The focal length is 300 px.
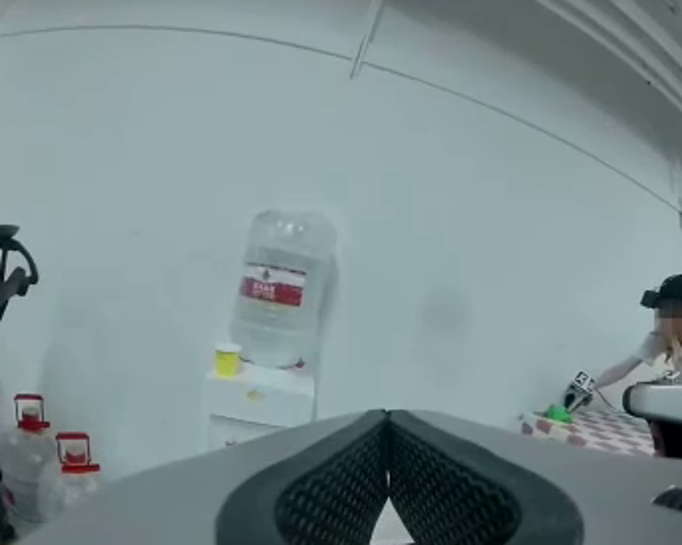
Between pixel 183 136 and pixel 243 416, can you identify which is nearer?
pixel 243 416

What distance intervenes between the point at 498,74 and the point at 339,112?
3.008ft

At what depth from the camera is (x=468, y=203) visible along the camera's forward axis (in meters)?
1.180

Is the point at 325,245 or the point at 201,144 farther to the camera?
the point at 201,144

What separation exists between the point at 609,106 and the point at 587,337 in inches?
61.72

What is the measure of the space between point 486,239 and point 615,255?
89.1 centimetres

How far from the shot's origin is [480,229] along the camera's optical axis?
1.175 meters

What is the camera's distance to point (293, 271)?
0.843 metres

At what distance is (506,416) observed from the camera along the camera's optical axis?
1.111 metres

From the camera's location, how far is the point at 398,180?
116.1 cm

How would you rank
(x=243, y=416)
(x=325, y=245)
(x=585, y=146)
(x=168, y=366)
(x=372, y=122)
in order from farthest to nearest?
1. (x=585, y=146)
2. (x=372, y=122)
3. (x=168, y=366)
4. (x=325, y=245)
5. (x=243, y=416)

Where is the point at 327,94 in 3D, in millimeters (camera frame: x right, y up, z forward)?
(-74, 752, 1164)

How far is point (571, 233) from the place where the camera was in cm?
122.6

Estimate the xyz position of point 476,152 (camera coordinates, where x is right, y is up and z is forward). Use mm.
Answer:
(600, 548, 1208)

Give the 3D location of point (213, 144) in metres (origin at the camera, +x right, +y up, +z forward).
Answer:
(-0.508, 0.498, 1.102)

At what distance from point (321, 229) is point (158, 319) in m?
0.693

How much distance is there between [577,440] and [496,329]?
0.535m

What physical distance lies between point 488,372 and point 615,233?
1129 mm

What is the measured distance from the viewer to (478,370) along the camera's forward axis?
3.668 ft

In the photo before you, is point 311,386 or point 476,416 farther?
point 476,416

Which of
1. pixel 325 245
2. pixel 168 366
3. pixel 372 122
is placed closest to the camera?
pixel 325 245

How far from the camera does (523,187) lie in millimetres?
1218

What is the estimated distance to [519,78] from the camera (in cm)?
128.8
